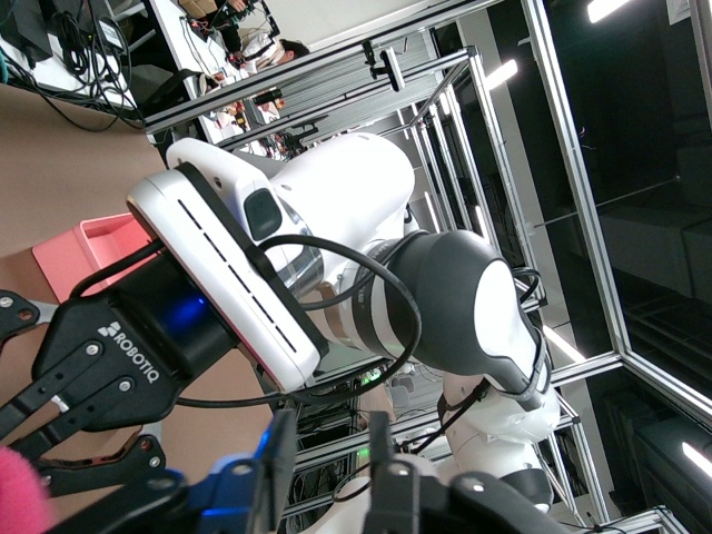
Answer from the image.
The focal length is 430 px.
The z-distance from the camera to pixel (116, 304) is 0.237 m.
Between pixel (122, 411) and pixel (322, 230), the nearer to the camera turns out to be pixel (122, 411).
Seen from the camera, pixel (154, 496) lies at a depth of 0.104 m.
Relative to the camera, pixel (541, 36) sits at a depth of 1.236 m.
